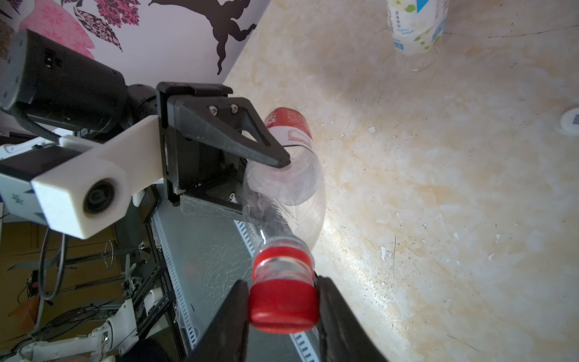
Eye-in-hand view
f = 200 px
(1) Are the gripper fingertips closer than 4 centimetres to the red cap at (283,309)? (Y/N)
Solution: Y
